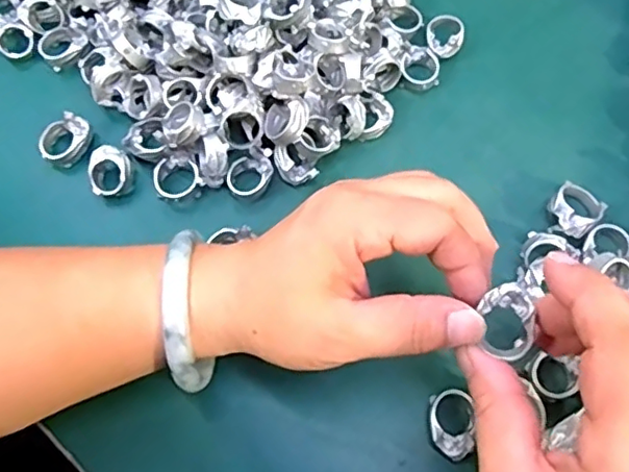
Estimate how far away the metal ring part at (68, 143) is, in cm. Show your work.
Edges: (80, 116), (51, 164)
Physical span ≈ 3.2 cm
Apparent span = √((80 - 51)² + (164 - 116)²) = 56 px
Focal length ≈ 600 px
Distance = focal length · physical span / apparent span = 600 · 3.2 / 56 = 34.3 cm
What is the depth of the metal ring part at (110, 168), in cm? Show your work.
Edges: (110, 145), (110, 198)
Physical span ≈ 3.0 cm
Apparent span = 198 - 145 = 53 px
Distance = focal length · physical span / apparent span = 600 · 3.0 / 53 = 34.0 cm
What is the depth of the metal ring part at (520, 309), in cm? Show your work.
Edges: (511, 282), (511, 364)
Physical span ≈ 3.1 cm
Apparent span = 364 - 282 = 82 px
Distance = focal length · physical span / apparent span = 600 · 3.1 / 82 = 22.7 cm
